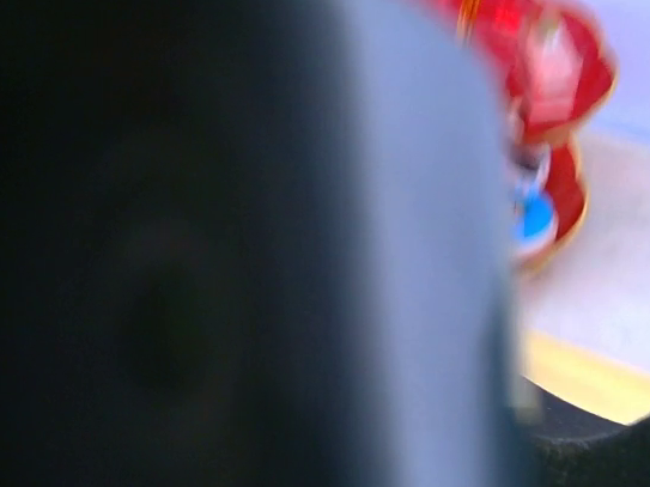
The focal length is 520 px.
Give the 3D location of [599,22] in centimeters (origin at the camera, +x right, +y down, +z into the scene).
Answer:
(24.7, -20.0, 45.8)

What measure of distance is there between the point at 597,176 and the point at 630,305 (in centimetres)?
13.6

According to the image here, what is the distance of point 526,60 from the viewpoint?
33.3 centimetres

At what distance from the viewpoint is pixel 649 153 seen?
46.8 cm

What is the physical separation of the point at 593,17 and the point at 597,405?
0.342 metres

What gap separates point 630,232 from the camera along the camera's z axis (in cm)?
41.3

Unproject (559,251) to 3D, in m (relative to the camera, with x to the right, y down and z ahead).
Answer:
(0.190, 0.007, 0.408)

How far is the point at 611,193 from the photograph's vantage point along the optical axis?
17.35 inches

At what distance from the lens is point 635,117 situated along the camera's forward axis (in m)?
0.496

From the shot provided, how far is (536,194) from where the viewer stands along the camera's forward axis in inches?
15.81

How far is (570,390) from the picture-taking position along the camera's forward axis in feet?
1.097

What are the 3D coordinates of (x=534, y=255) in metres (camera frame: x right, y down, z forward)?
(0.157, 0.009, 0.378)

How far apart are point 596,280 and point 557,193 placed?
7.6 cm

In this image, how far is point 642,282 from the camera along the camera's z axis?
383 millimetres

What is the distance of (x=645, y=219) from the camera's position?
420 mm
